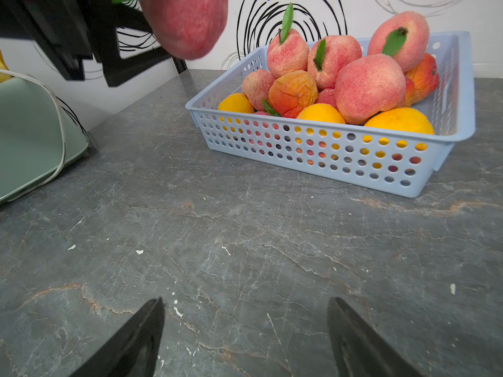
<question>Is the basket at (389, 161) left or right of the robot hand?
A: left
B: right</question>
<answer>B</answer>
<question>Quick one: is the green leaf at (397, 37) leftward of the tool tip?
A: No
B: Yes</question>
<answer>A</answer>
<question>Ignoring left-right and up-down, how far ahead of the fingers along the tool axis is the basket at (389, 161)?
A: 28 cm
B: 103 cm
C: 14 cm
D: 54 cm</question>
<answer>C</answer>
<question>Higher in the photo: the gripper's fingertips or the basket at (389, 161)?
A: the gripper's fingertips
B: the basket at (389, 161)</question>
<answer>B</answer>
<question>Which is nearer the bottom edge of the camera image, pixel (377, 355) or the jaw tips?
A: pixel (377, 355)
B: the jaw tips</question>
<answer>A</answer>
